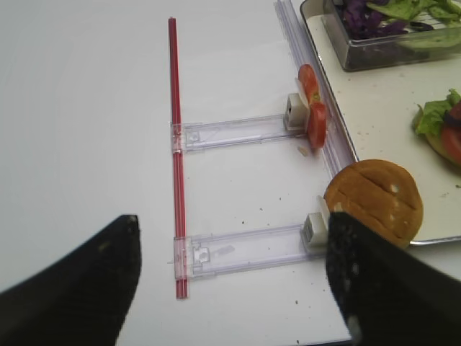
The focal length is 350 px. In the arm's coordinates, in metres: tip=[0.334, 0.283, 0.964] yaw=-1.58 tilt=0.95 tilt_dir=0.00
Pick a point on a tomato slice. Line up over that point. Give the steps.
Tomato slice: at (318, 119)
Where the gripper would land: (235, 327)
Error right in the picture ~ 0.083 m
Error up in the picture ~ 0.176 m
Picture right, in the arm's axes = (cos(yaw), sin(yaw)) = (cos(-1.58), sin(-1.58)) = (-0.009, -1.000)
Picture up, in the arm's axes = (-sin(yaw), cos(yaw)) = (1.000, -0.009)
Move = error right * picture right + error up * picture up = 0.083 * (-0.009, -1.000) + 0.176 * (1.000, -0.009) = (0.175, -0.085) m
Goal = tip + move = (0.334, 0.283) + (0.175, -0.085) = (0.509, 0.198) m
Distance to move = sqrt(0.175**2 + (-0.085)**2) = 0.195 m
Lined up already (within 0.02 m)? 0.195 >= 0.02, so no
